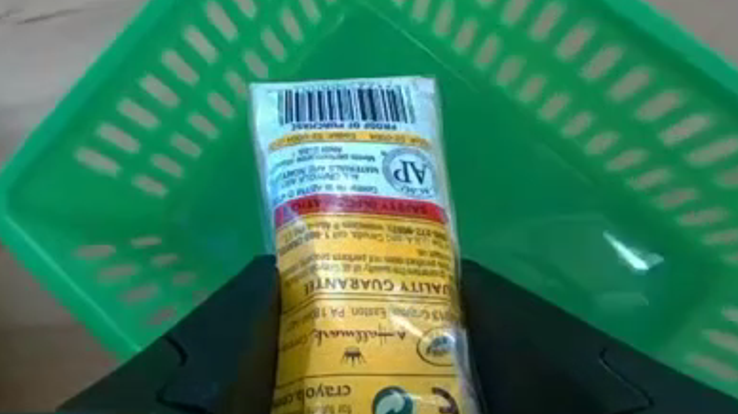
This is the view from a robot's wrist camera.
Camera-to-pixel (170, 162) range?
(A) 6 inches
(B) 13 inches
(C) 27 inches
(A) 6 inches

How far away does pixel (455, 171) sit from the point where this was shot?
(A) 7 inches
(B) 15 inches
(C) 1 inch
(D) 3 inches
(A) 7 inches

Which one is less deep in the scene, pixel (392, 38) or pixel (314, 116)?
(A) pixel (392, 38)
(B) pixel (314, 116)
(B) pixel (314, 116)

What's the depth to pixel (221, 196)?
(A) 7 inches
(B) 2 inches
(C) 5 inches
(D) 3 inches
(A) 7 inches

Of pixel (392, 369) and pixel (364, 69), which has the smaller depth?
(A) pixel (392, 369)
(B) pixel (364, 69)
(A) pixel (392, 369)

